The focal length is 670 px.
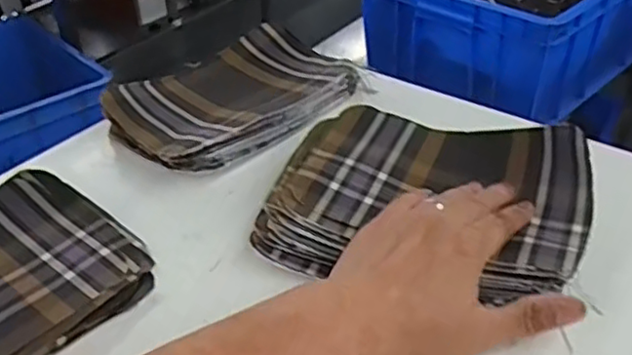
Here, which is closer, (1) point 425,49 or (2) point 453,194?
(2) point 453,194

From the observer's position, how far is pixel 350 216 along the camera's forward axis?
453 mm

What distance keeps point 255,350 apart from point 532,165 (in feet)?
0.875

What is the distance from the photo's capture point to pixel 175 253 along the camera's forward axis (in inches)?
17.70

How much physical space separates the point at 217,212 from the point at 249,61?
0.191m

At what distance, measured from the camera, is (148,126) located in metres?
0.534

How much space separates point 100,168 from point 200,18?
1.747 meters

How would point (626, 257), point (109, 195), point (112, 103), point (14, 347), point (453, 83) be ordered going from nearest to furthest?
point (14, 347) < point (626, 257) < point (109, 195) < point (112, 103) < point (453, 83)

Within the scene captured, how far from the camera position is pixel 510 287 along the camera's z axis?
1.309 ft

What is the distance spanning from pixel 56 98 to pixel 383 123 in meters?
1.046

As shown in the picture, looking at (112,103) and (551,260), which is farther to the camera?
(112,103)

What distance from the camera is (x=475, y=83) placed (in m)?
1.053

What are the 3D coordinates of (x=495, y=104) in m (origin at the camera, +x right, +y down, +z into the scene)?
(0.279, -0.113, 1.035)

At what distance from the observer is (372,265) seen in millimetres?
371

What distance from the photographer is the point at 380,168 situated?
49.1 cm

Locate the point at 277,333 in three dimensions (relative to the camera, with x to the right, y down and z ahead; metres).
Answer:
(-0.018, 0.073, 0.315)

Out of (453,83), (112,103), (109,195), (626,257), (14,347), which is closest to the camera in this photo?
(14,347)

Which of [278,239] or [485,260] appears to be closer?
[485,260]

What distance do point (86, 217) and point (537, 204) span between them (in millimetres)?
312

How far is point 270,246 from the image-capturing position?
0.435m

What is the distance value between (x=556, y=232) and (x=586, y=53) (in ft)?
2.402

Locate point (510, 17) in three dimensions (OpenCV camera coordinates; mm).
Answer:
(280, -231, 962)

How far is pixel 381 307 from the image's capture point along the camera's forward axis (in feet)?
1.144
